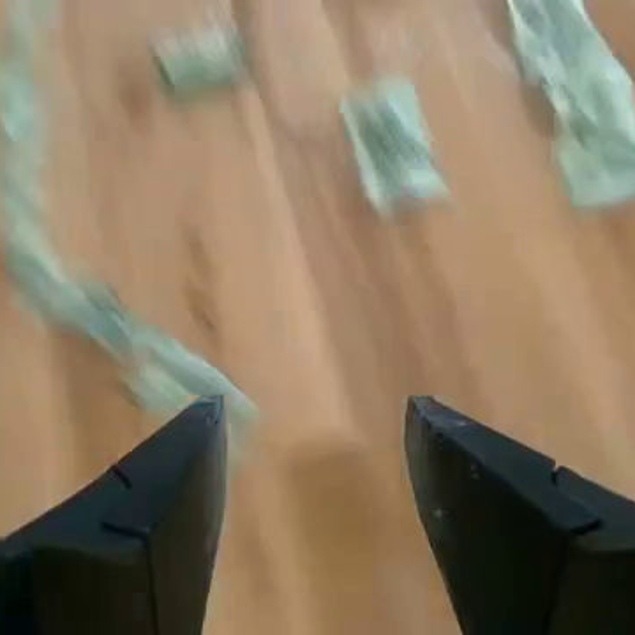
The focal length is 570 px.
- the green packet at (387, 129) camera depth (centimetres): 25
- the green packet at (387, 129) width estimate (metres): 0.03
